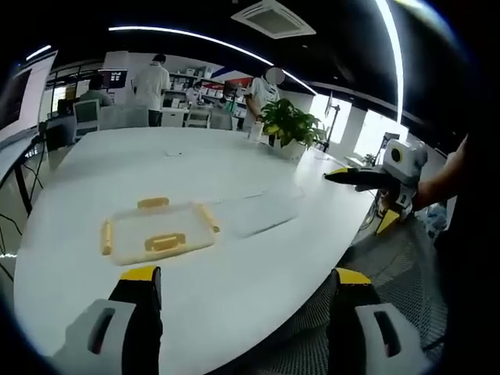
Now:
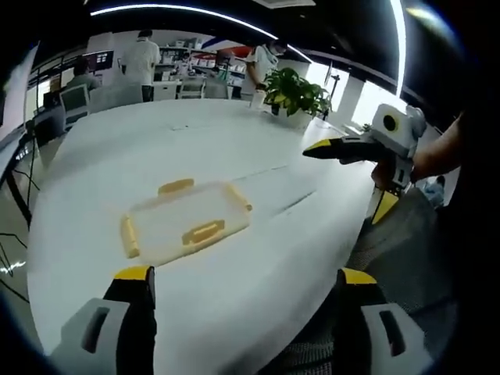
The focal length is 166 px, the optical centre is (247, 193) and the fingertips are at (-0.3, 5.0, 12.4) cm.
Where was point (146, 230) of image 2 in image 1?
[121, 234]
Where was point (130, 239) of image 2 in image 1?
[106, 239]
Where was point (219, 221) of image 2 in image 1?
[179, 234]
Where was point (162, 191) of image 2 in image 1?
[142, 205]
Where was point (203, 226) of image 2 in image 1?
[163, 236]
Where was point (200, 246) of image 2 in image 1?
[162, 255]
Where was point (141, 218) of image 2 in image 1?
[120, 225]
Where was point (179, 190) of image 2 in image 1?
[157, 206]
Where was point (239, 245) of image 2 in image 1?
[198, 260]
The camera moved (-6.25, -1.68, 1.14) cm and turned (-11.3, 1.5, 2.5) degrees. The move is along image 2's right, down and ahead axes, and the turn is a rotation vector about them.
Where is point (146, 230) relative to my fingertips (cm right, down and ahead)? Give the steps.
In image 1: (121, 234)
Lens distortion: too large to triangulate
Depth ≈ 20.1 cm
Right of the camera ≈ -14.3 cm
Down from the camera ≈ 5.2 cm
Offset = (right, down, depth) - fingertips = (-14.3, 5.2, 20.1) - (-0.3, 5.0, 12.4) = (-14.0, 0.2, 7.7) cm
Would closing now pinch that exact spot? no
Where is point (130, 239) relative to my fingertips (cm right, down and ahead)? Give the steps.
In image 1: (106, 239)
Lens distortion: too large to triangulate
Depth ≈ 16.6 cm
Right of the camera ≈ -14.7 cm
Down from the camera ≈ 5.8 cm
Offset = (right, down, depth) - fingertips = (-14.7, 5.8, 16.6) - (-0.3, 5.0, 12.4) = (-14.4, 0.8, 4.2) cm
Would closing now pinch that exact spot? no
